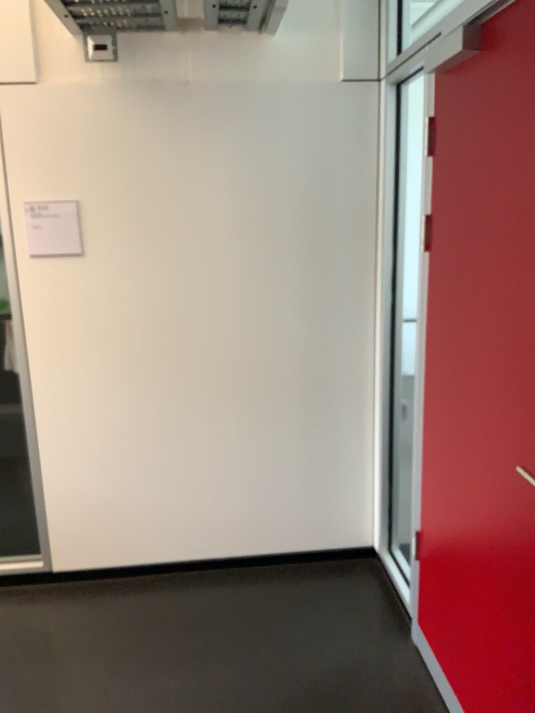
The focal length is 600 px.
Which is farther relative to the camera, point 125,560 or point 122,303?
point 125,560

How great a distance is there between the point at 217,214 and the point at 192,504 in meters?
1.31

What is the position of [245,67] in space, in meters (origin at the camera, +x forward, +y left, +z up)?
(2.40, 0.08, 1.13)

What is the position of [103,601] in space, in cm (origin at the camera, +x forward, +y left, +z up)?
(262, 71, -110)

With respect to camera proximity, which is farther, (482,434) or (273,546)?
(273,546)

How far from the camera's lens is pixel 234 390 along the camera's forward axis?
105 inches

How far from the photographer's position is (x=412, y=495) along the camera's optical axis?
223 centimetres

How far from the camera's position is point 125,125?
2391 millimetres

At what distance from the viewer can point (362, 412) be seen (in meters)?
2.76

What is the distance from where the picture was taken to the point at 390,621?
2434mm

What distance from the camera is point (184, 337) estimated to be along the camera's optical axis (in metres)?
2.60

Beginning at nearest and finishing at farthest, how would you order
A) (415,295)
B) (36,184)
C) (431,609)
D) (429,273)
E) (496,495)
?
(496,495) → (429,273) → (431,609) → (36,184) → (415,295)

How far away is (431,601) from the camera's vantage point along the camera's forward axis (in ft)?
6.80

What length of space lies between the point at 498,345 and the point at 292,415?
4.37ft

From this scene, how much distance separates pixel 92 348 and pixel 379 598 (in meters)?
1.63

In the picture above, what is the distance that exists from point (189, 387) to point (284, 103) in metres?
1.25

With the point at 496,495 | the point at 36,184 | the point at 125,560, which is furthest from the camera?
the point at 125,560

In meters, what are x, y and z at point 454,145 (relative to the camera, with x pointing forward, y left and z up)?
(1.72, -0.54, 0.58)

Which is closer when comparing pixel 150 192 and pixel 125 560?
pixel 150 192

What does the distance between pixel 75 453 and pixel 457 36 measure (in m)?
2.15

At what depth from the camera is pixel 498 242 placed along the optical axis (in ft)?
4.89

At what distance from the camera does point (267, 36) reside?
2379 mm

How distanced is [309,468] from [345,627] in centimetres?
69
